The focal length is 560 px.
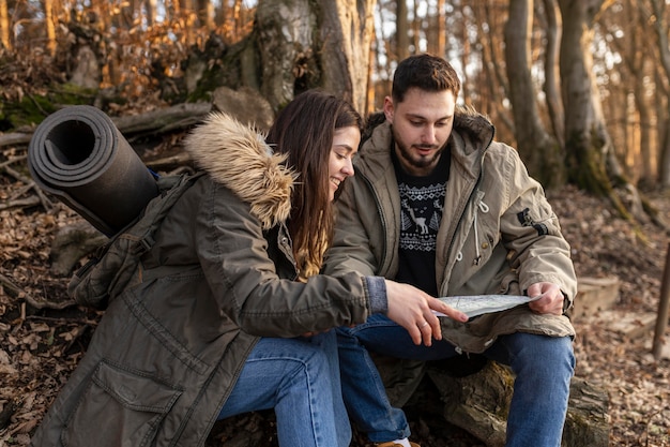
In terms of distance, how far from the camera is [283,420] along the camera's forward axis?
2.29 meters

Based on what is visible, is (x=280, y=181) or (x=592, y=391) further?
(x=592, y=391)

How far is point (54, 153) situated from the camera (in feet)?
8.03

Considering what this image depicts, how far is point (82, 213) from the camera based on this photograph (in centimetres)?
260

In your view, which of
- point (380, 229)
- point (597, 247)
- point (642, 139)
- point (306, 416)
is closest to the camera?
point (306, 416)

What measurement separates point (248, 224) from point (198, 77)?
3268mm

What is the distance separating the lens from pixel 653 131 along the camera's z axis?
94.2ft

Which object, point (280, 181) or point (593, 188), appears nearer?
point (280, 181)

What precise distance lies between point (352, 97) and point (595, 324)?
3.65m

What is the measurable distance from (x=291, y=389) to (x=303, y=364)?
0.36 feet

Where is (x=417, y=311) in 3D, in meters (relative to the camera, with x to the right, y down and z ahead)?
(0.32, 0.34, 2.16)

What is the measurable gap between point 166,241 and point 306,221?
24.6 inches

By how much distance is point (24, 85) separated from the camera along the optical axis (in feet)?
16.0

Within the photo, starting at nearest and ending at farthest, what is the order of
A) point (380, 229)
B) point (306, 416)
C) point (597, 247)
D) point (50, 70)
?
point (306, 416) → point (380, 229) → point (50, 70) → point (597, 247)

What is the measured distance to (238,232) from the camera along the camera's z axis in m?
2.18

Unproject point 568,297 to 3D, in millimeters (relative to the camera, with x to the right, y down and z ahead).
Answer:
(1129, 356, 2693)

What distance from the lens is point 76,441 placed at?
7.09ft

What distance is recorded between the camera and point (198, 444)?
2.18m

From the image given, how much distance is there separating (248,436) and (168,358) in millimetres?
968

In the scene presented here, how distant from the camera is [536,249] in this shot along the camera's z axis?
288 centimetres

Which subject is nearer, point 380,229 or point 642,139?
point 380,229

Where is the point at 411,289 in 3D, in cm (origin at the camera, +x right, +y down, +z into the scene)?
(30, 26, 221)

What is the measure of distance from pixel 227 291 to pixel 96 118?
1038mm
